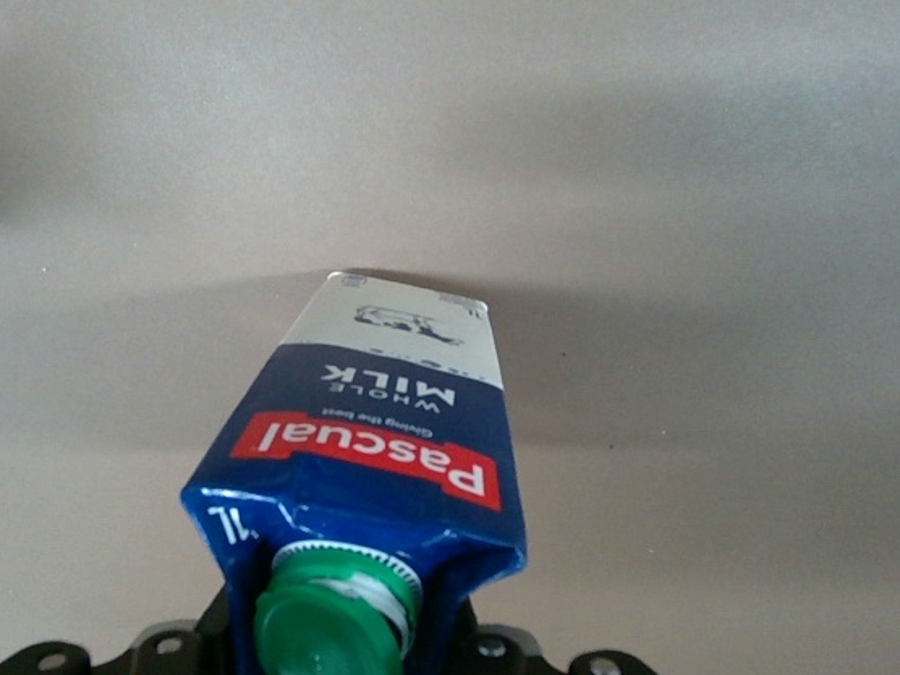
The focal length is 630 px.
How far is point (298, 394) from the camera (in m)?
0.160
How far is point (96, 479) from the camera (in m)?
0.362
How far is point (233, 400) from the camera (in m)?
0.335
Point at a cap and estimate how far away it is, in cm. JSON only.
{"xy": [337, 611], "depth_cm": 11.3}
